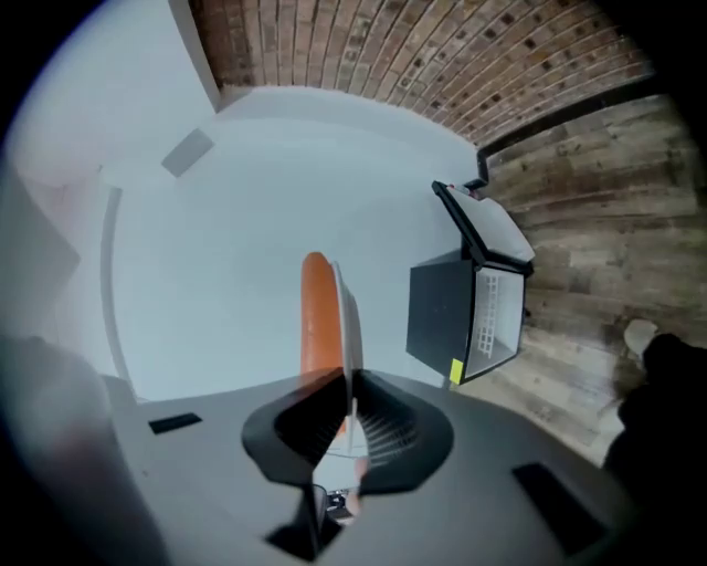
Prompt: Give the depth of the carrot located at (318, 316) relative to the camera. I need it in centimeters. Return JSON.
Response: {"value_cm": 12.1}

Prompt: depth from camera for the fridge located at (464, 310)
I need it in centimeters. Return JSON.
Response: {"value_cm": 47.7}

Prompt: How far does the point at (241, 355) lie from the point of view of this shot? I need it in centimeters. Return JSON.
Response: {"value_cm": 63.5}

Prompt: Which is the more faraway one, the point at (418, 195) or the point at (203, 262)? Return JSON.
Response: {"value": "point at (418, 195)"}

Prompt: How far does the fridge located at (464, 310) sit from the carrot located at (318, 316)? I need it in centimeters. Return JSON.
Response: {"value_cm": 52.5}

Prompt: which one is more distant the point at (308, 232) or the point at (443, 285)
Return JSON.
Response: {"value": "point at (308, 232)"}

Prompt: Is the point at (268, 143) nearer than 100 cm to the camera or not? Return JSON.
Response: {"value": true}

